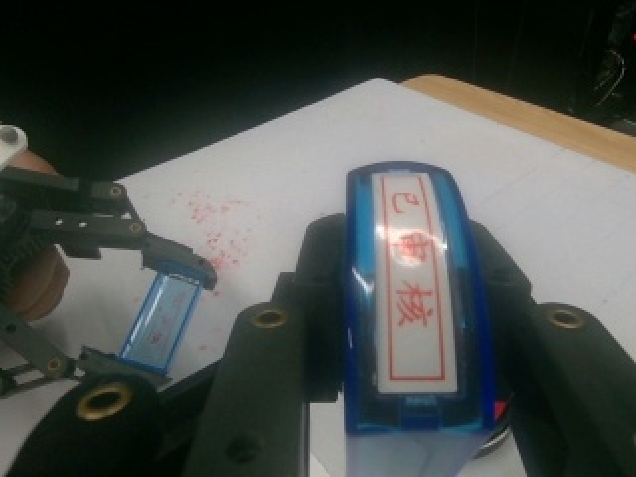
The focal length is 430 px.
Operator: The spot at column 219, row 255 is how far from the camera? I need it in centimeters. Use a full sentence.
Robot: The camera sees the spot at column 219, row 255 at a depth of 34.4 cm.
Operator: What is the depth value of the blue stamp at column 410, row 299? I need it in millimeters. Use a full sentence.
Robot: In this image, the depth of the blue stamp at column 410, row 299 is roughly 77 mm.
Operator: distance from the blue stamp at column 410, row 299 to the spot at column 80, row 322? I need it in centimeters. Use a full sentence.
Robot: The vector from the blue stamp at column 410, row 299 to the spot at column 80, row 322 has a length of 29.8 cm.
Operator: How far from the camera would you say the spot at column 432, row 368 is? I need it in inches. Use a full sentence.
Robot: Looking through the camera, the spot at column 432, row 368 is about 2.8 in away.
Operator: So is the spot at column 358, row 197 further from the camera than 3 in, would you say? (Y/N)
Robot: Y
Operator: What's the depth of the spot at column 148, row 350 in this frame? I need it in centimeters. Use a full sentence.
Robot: In this image, the depth of the spot at column 148, row 350 is roughly 20.8 cm.
